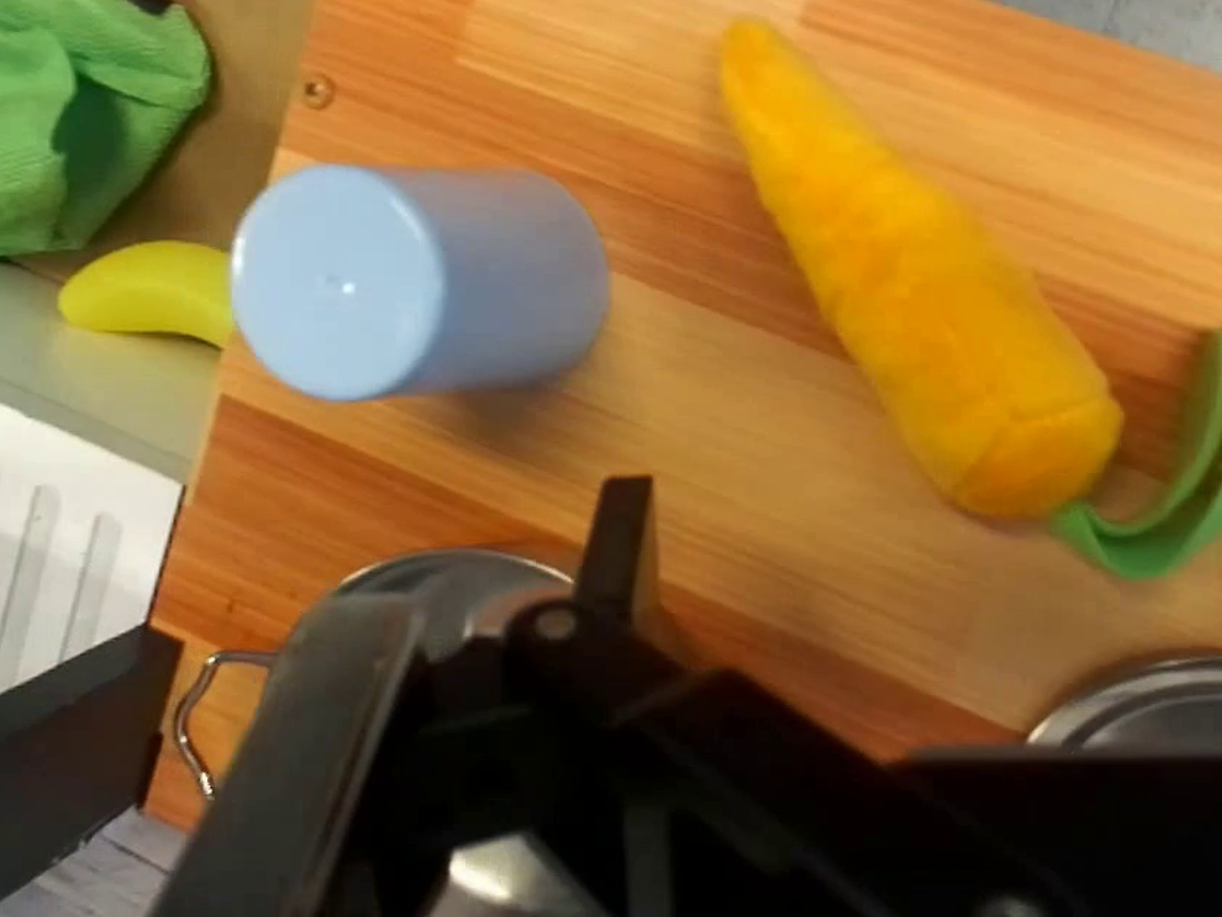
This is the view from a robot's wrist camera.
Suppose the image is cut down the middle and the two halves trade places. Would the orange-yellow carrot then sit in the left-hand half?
Yes

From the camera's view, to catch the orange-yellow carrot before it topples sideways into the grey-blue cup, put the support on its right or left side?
Left

